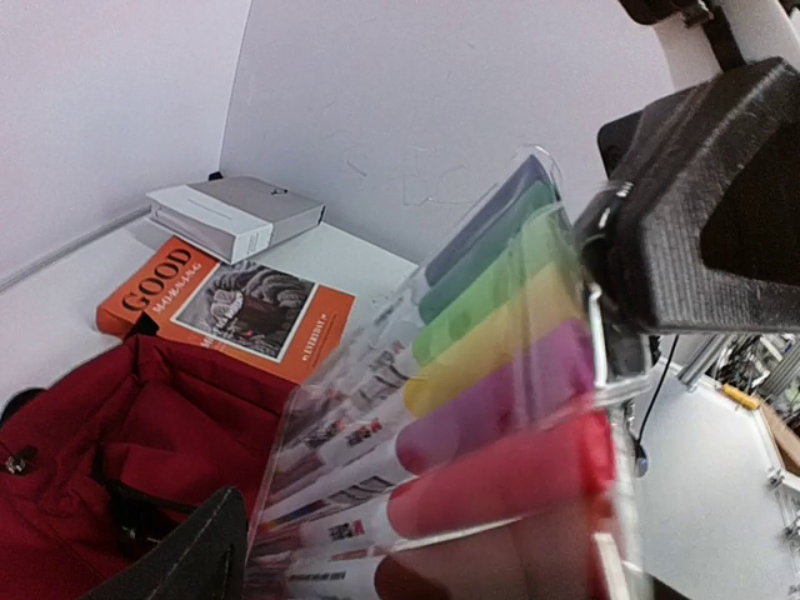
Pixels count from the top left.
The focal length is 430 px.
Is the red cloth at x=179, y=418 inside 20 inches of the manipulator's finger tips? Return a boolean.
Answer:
True
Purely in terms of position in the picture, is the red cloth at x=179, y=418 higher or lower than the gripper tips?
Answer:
Higher
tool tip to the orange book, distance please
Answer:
16.3 inches
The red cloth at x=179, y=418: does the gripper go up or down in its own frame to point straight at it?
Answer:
Down
